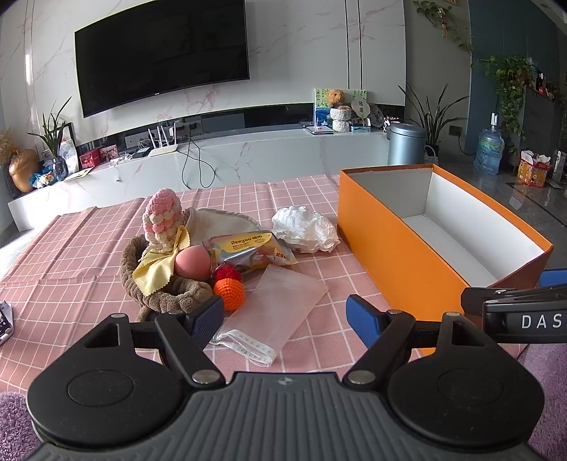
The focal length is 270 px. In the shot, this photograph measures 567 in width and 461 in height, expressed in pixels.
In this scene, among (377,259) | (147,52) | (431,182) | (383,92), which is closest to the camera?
(377,259)

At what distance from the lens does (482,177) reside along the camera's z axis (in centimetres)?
175.2

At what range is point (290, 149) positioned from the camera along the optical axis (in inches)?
62.37

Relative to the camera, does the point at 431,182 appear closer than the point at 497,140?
Yes

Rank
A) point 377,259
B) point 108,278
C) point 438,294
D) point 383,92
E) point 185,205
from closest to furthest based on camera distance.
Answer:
point 438,294 < point 377,259 < point 108,278 < point 185,205 < point 383,92

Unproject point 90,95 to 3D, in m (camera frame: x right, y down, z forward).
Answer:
(-1.362, -0.991, 1.241)

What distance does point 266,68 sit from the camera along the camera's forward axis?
1.487m

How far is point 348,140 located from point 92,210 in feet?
4.863

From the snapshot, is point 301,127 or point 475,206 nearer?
point 475,206

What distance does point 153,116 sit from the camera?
5.047 feet

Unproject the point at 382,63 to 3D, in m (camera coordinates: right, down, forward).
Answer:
(0.691, -1.279, 1.536)

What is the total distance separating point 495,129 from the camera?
5.637ft

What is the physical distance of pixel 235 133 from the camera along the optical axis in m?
1.677

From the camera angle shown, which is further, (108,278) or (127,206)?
(127,206)

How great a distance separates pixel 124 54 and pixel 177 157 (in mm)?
866

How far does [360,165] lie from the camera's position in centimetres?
170.4

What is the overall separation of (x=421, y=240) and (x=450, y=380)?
0.701ft

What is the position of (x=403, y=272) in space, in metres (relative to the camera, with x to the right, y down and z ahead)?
(0.134, 0.039, 0.284)

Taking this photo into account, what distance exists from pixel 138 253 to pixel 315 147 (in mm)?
1414

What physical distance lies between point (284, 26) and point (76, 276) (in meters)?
1.783

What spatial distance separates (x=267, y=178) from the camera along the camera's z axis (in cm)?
166.3

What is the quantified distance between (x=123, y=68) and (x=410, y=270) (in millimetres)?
1914

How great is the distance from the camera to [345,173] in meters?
0.409
